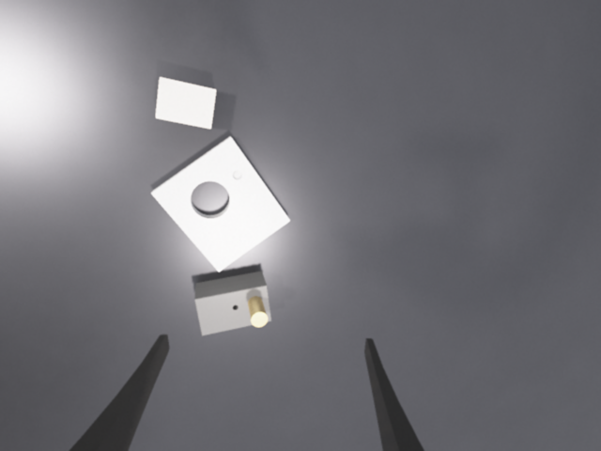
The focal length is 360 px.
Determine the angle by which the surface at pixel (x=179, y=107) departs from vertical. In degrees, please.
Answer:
90 degrees
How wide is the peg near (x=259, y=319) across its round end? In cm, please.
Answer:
1.4 centimeters
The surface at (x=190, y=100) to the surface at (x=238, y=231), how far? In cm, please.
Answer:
11.8 centimeters
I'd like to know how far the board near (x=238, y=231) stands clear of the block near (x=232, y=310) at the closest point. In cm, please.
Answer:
1.3 centimeters
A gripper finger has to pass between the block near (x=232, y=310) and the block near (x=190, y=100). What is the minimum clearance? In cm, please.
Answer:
14.0 centimeters
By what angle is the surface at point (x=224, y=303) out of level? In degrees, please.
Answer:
0 degrees
